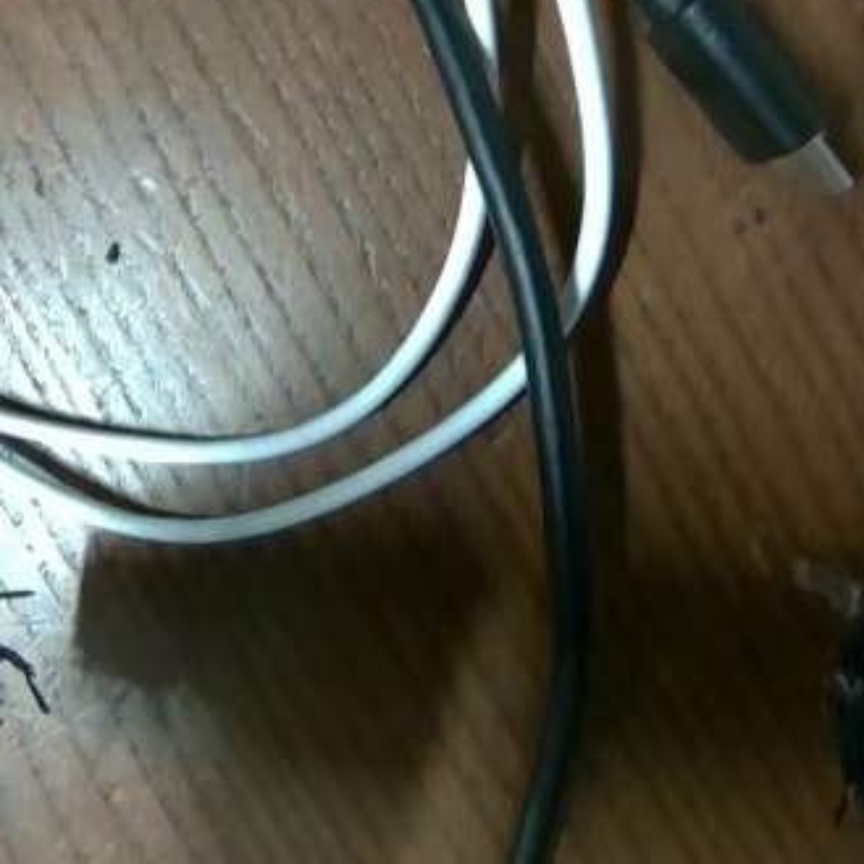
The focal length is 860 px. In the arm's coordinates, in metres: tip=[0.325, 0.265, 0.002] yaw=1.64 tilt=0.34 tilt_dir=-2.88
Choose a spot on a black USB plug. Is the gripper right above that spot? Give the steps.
Black USB plug: pixel (710, 40)
Going straight down, the gripper lands at: (396, 659)
Error right in the image ~ 0.032 m
Error up in the image ~ 0.070 m
Image right, in the arm's axes = (cos(yaw), sin(yaw)) = (cos(1.64), sin(1.64)) = (-0.069, 0.998)
Image up, in the arm's axes = (-sin(yaw), cos(yaw)) = (-0.998, -0.069)
Move = error right * image right + error up * image up = 0.032 * (-0.069, 0.998) + 0.070 * (-0.998, -0.069) = (-0.072, 0.027) m
New position = tip + move = (0.325, 0.265) + (-0.072, 0.027) = (0.253, 0.292) m
Length of the move = sqrt((-0.072)**2 + 0.027**2) = 0.077 m
Lined up (within 0.02 m)? 0.077 >= 0.02, so no
